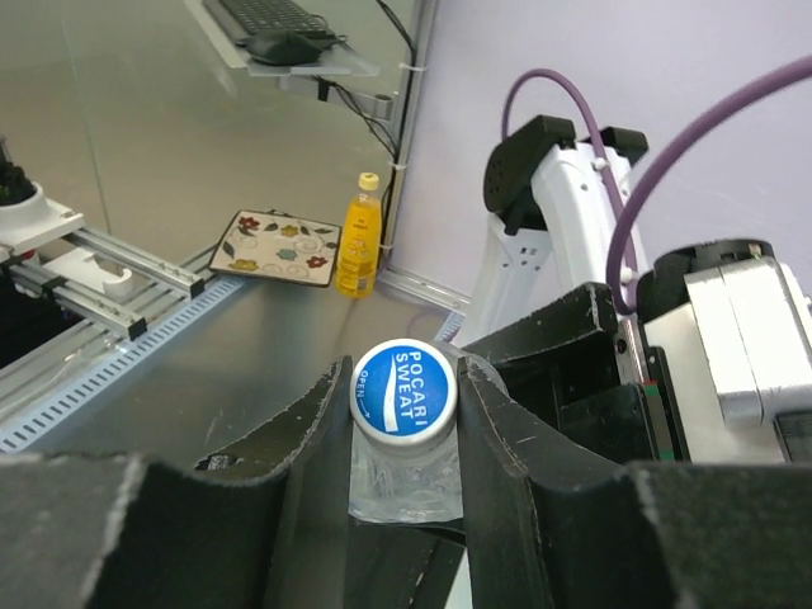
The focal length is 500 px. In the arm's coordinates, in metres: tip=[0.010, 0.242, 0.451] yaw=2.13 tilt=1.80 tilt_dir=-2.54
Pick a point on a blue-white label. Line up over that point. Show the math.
Blue-white label: pixel (401, 386)
Spot straight below the gripper: (407, 363)
Gap right in the picture ≈ -0.003 m
Gap up in the picture ≈ -0.017 m
Picture right, in the arm's axes = (cos(yaw), sin(yaw)) = (cos(2.13), sin(2.13)) = (-0.531, 0.848)
Picture up, in the arm's axes = (-sin(yaw), cos(yaw)) = (-0.848, -0.531)
Move = gap right · picture right + gap up · picture up = -0.003 · (-0.531, 0.848) + (-0.017) · (-0.848, -0.531) = (0.016, 0.006) m
Goal = tip + move = (0.010, 0.242) + (0.016, 0.006) = (0.026, 0.248) m
Length of the move = √(0.016² + 0.006²) = 0.017 m
Lined up before the move (within 0.02 m)? 0.017 < 0.02, so yes
